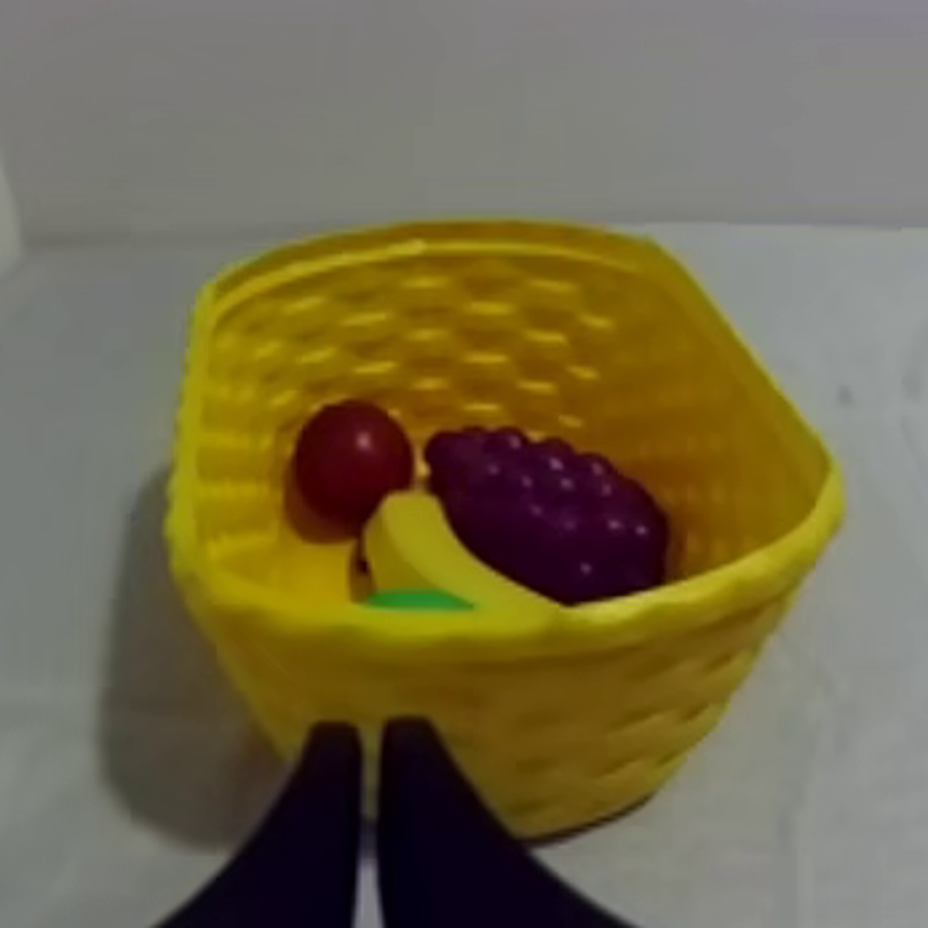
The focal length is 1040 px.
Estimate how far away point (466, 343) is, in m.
0.444
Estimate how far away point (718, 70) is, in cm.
60.4
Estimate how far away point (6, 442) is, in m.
0.539
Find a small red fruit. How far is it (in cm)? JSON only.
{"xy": [351, 458], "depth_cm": 41.5}
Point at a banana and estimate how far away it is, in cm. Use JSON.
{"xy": [431, 554], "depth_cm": 36.3}
